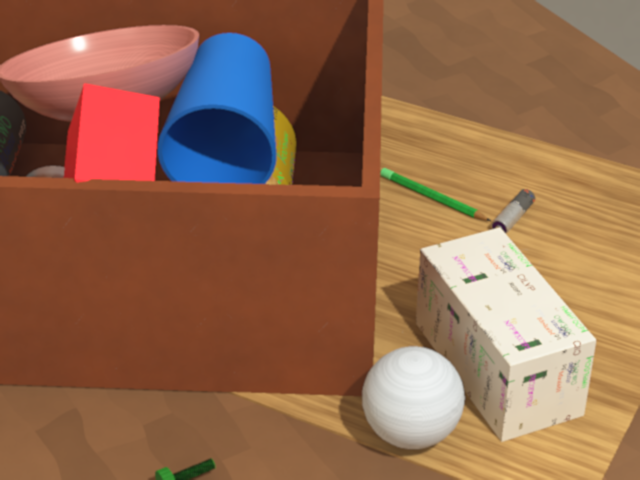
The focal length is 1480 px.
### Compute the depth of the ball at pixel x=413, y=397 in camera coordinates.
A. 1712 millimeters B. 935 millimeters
B

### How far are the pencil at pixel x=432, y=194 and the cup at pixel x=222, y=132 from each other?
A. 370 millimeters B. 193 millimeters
B

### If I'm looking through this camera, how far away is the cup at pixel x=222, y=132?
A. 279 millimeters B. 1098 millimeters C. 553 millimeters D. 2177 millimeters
B

